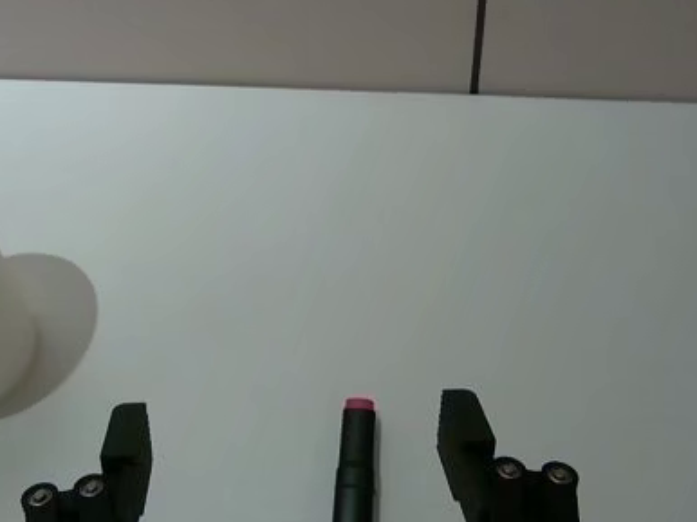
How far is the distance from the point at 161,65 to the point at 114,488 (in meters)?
0.34

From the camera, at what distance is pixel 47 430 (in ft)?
1.02

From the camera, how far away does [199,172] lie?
0.40 meters

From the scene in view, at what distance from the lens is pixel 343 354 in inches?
13.02

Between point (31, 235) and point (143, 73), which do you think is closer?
point (31, 235)

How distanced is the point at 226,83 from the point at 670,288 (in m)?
0.27

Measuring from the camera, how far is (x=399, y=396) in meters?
0.32

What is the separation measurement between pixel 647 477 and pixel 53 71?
0.40m

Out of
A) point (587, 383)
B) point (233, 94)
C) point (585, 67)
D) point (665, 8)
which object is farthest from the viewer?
point (233, 94)

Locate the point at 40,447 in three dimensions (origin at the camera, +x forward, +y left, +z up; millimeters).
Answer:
(308, 136, -82)

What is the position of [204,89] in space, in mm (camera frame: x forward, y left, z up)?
(439, 91, 109)

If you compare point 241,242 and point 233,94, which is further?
point 233,94

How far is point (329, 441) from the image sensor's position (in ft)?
1.01

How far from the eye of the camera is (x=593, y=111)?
41.2 centimetres

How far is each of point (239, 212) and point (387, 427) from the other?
141 mm

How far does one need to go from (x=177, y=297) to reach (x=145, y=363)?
3.8cm

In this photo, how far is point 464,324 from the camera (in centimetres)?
33.8

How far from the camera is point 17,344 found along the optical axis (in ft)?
1.02

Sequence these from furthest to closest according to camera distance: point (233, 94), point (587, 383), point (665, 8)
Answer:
point (233, 94) > point (665, 8) > point (587, 383)

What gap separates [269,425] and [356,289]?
7.9cm

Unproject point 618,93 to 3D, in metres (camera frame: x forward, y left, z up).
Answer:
(0.412, -0.152, 0.096)

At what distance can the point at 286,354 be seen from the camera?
332mm
